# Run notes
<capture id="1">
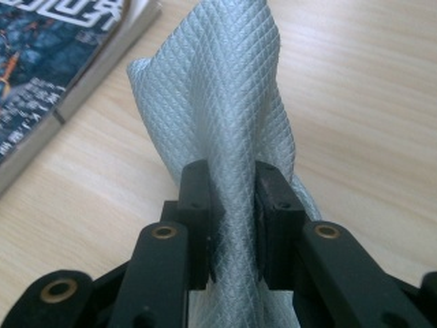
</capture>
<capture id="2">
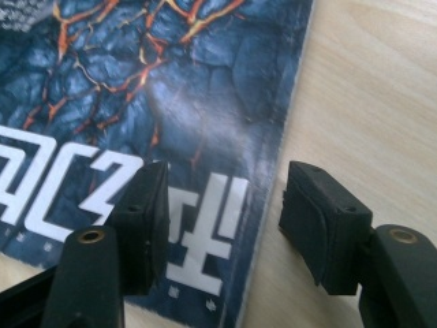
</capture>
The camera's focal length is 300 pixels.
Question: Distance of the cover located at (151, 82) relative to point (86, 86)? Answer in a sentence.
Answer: They're about 0.031 m apart.

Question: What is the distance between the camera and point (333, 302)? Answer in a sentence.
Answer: That's 0.100 m.

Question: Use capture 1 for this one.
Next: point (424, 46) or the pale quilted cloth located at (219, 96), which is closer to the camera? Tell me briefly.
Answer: The pale quilted cloth located at (219, 96).

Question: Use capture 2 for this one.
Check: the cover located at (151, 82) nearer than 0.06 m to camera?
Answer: no

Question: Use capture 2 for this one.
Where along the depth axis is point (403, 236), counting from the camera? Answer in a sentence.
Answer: It's 0.064 m away.

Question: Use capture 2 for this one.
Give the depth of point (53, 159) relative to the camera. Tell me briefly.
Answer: Roughly 0.112 m from the viewpoint.

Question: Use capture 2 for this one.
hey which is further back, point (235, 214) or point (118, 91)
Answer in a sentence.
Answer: The more distant is point (118, 91).

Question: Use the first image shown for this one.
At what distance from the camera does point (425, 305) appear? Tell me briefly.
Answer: Approximately 0.057 m.

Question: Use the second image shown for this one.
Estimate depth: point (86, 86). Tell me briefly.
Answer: Looks like 0.127 m.

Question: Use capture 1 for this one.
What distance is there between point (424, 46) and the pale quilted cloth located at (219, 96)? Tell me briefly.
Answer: Roughly 0.218 m.

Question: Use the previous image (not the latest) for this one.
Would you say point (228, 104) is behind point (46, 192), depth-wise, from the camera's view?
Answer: no

